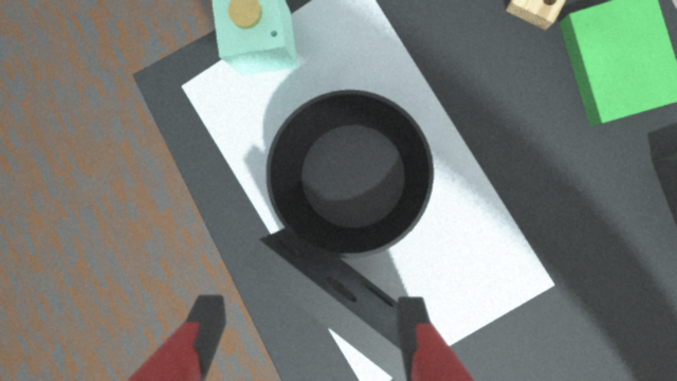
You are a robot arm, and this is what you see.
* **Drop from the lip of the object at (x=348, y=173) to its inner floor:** 3.3 in
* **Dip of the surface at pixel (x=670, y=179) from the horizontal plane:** 90°
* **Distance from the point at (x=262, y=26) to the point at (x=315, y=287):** 10.1 in
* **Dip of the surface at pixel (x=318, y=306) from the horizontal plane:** 0°
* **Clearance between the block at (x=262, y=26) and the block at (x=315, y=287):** 6.9 in
